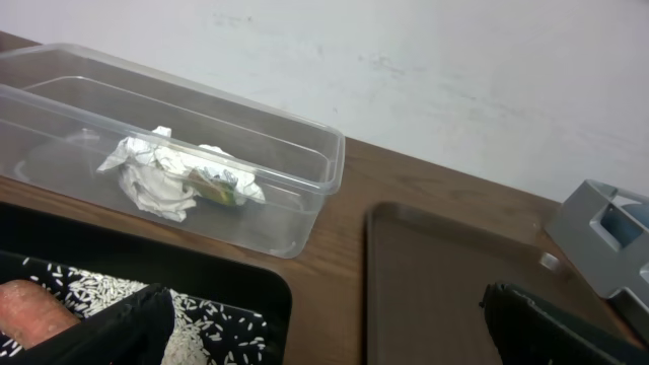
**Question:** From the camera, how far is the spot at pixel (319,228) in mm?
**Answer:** 380 mm

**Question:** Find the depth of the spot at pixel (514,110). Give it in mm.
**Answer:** 583 mm

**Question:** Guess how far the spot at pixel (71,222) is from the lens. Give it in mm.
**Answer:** 235 mm

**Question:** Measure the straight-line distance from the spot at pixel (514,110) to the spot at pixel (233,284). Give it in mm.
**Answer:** 563 mm

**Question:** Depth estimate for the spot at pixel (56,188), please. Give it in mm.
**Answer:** 302 mm

